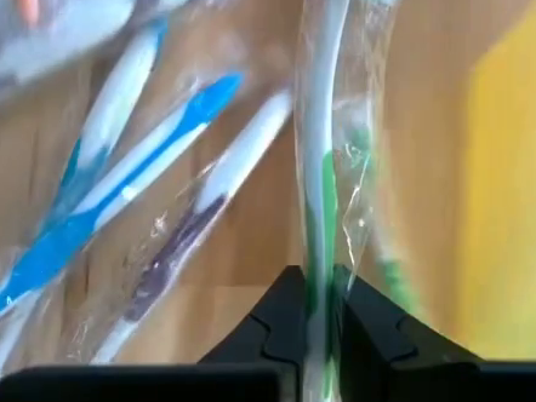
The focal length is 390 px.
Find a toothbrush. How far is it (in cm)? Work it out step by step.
Location: (157, 151)
Opposite edges: (44, 231), (70, 258)
Size in the image = sqrt((70 - 44)^2 + (258 - 231)^2) = 37 px
Real size ≈ 1.3 cm
Depth = focal length * real size / size in the image = 390 * 1.3 / 37 = 13.7 cm
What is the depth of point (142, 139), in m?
0.151
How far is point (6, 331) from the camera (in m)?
0.140
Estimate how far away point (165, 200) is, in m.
0.158
